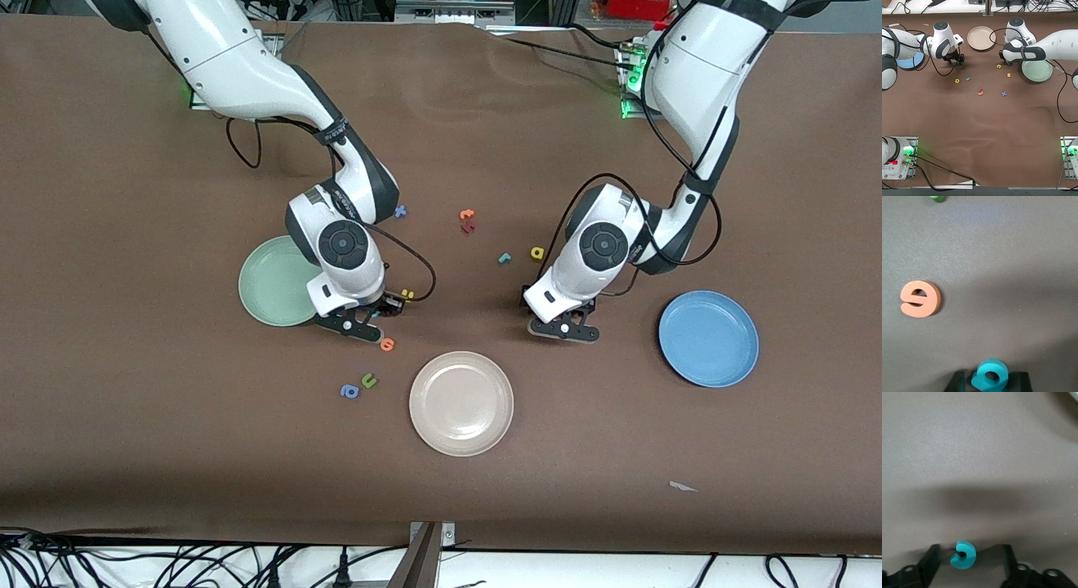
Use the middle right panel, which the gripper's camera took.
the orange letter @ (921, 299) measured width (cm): 2.7
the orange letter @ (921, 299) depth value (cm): 14.1
